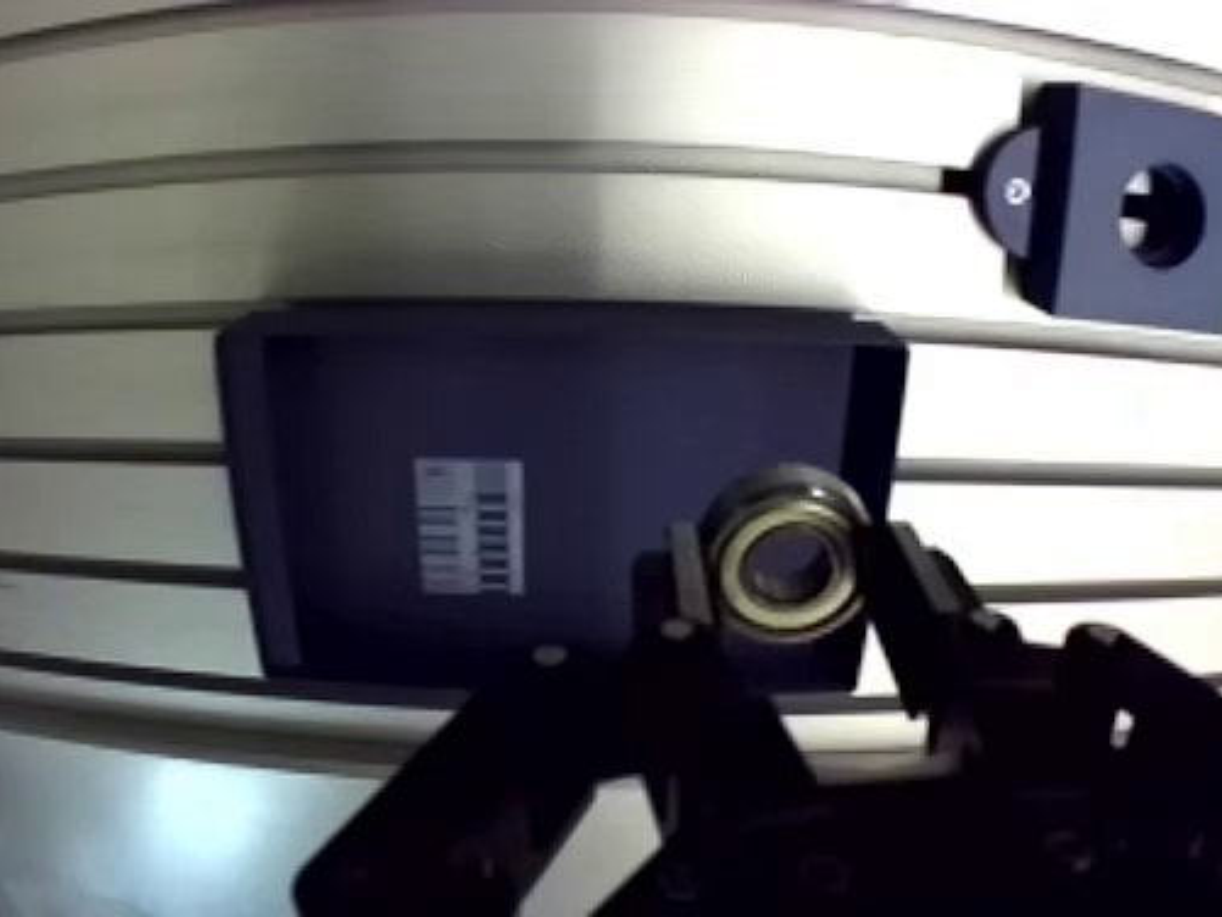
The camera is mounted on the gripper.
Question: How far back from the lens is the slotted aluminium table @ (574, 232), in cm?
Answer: 28.4 centimeters

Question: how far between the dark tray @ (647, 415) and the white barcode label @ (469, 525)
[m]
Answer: 0.071 meters

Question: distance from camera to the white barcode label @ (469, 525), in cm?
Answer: 31.3 centimeters

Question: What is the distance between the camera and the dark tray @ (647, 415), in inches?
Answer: 11.8 inches

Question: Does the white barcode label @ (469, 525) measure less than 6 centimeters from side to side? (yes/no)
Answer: Yes

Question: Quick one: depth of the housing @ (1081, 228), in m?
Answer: 0.258 meters

